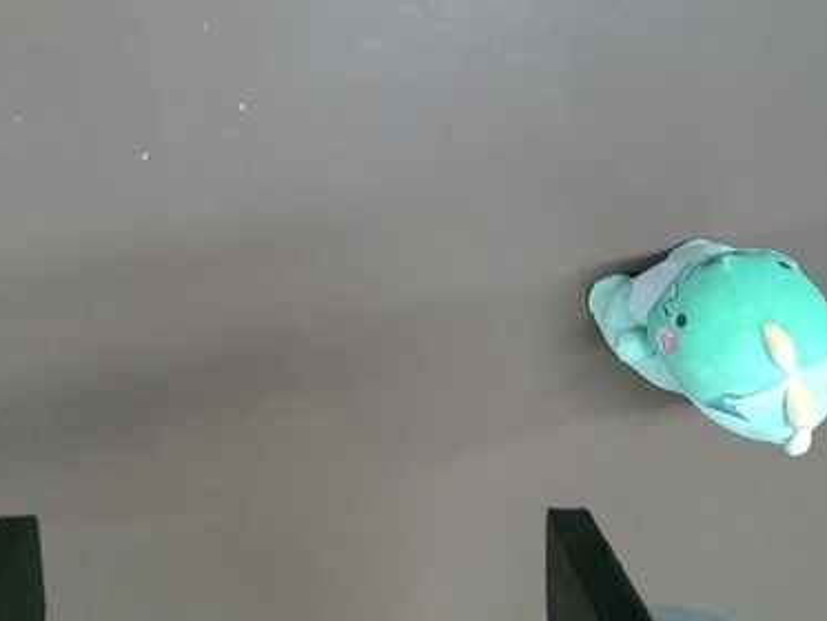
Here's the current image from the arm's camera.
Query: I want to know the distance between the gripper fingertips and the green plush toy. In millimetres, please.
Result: 387
